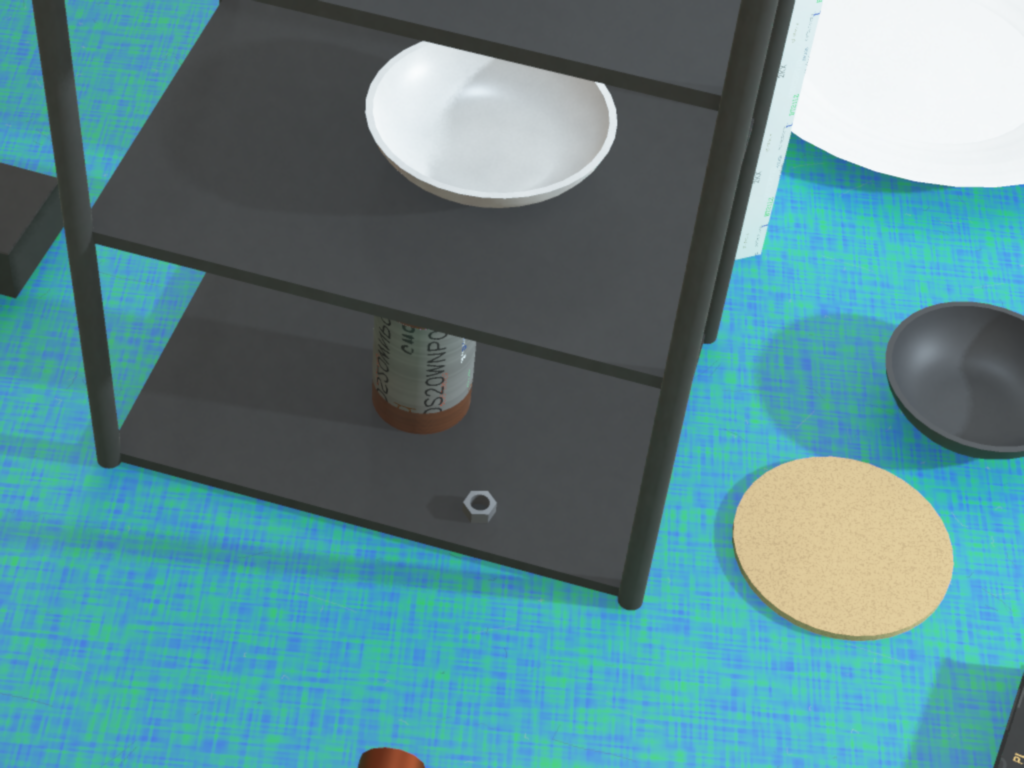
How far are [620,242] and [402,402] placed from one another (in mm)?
146

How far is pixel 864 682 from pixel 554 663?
0.132 m

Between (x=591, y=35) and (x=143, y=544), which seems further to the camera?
(x=143, y=544)

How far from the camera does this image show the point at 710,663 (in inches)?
31.63

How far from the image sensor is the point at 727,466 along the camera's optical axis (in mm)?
875

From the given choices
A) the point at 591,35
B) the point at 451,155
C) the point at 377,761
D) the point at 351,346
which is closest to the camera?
the point at 591,35

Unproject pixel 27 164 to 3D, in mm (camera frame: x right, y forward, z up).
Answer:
(-249, 972, 113)

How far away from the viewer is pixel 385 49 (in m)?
0.828

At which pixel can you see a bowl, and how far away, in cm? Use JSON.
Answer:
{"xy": [487, 126], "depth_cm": 79.4}

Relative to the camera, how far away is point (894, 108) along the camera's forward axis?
1048 mm

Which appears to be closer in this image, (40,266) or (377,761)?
(377,761)

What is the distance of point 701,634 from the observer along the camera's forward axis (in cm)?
81.3

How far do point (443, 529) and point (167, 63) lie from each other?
1.149 feet

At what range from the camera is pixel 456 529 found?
0.831 metres

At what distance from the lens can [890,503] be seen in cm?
86.3

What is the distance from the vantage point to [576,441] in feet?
2.853

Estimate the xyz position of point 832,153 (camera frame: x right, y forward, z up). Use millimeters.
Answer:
(169, 994, 121)

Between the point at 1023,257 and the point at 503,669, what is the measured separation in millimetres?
378
